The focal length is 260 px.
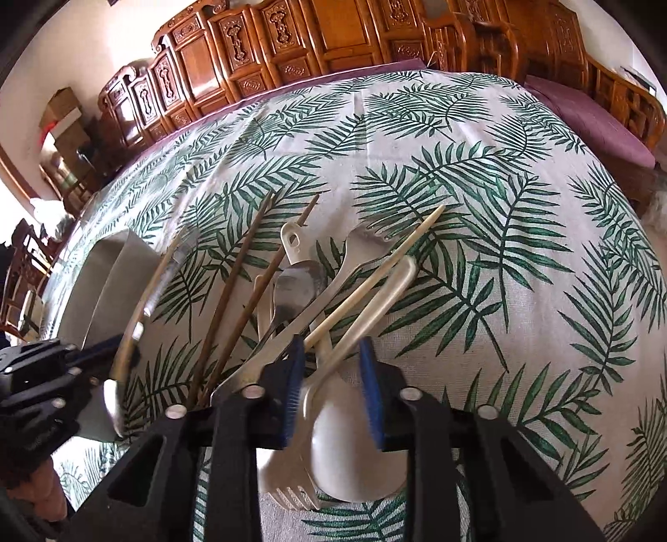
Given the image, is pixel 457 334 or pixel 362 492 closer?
pixel 362 492

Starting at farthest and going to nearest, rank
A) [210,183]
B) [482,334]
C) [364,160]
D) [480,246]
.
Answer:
[210,183] → [364,160] → [480,246] → [482,334]

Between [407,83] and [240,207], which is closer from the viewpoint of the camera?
[240,207]

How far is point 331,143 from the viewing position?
0.248 m

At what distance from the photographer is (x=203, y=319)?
0.172 m

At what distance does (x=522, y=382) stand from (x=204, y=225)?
28.6 centimetres

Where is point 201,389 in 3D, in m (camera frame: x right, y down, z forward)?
(-0.086, 0.071, 0.144)

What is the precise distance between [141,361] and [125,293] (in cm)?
6.0

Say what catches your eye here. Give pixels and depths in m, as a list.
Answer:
- white spoon (354, 454): 0.091 m
- fork (291, 496): 0.098 m
- leaf-print desk (500, 208): 0.154 m
- pale chopstick (375, 274): 0.144 m

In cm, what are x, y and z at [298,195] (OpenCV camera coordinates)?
(-2.9, -7.4, 21.1)

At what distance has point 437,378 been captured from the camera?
0.115 m

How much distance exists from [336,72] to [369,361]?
3.755ft

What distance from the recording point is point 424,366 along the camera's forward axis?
4.71 inches

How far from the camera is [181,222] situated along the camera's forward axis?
252 millimetres

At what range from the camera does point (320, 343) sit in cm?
13.3

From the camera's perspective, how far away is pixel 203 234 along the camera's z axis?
227mm

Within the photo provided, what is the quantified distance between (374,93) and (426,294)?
338 mm

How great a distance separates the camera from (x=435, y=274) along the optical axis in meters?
0.144
